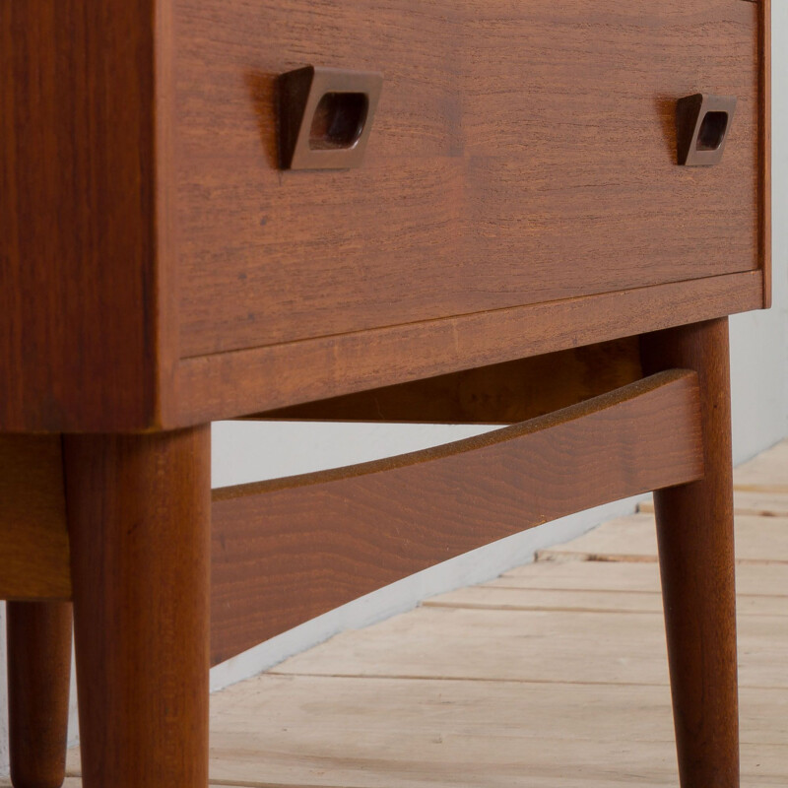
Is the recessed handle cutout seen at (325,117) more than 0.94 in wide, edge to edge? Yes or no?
yes
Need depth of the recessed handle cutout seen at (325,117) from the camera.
40.7 in
